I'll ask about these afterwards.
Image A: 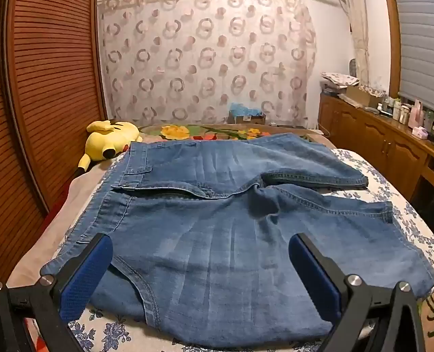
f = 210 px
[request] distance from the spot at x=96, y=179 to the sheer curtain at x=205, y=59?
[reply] 161.9 centimeters
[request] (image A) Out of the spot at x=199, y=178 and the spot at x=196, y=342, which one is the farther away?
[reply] the spot at x=199, y=178
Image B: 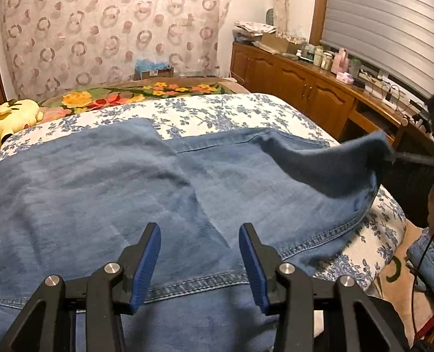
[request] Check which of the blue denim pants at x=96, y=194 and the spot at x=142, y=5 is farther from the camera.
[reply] the spot at x=142, y=5
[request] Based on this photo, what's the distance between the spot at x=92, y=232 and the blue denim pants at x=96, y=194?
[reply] 4.1 centimeters
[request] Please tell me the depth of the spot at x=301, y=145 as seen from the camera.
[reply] 32.4 centimeters
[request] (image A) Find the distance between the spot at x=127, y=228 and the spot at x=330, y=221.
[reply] 29.0 centimeters
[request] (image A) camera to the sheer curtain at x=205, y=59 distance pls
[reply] 183.6 centimeters
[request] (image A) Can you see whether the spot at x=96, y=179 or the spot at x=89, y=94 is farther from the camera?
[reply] the spot at x=89, y=94
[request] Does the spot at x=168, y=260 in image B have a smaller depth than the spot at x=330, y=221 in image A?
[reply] yep
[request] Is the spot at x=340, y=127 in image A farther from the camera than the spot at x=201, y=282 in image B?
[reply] yep
